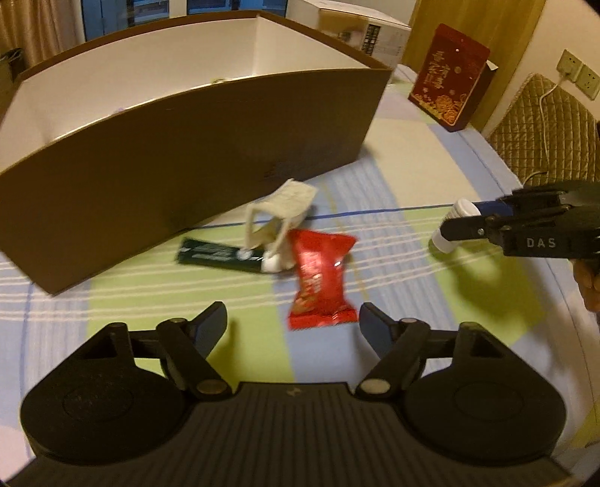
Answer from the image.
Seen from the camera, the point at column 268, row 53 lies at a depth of 13 inches.
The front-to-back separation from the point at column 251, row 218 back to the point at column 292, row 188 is 2 inches.
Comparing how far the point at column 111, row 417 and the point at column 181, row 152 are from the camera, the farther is the point at column 181, row 152.
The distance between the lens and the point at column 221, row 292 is 8 inches.
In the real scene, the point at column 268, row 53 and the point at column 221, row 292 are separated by 13 inches, point to point.
